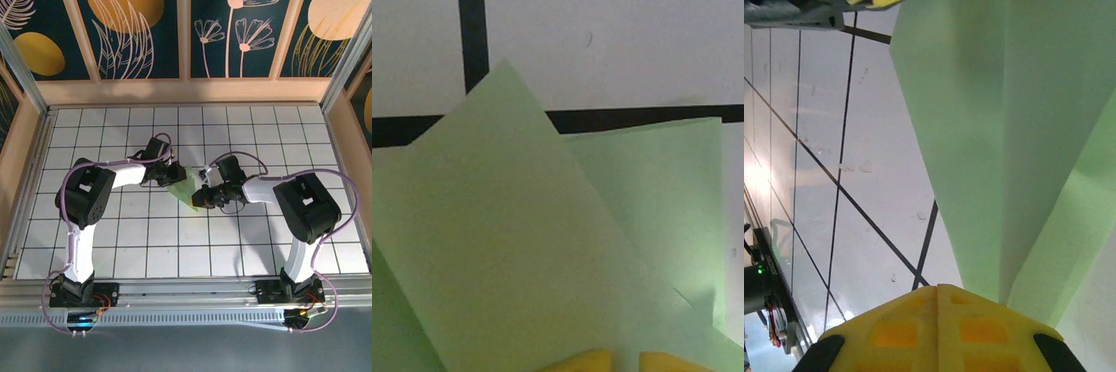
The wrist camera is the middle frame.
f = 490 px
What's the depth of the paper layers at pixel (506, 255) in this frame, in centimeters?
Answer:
7.9 cm
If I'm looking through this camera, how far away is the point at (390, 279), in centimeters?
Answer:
7.1 cm
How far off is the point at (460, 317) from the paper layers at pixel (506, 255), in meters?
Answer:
0.012 m
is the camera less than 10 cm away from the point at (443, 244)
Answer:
yes
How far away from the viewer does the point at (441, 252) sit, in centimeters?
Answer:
7.4 cm
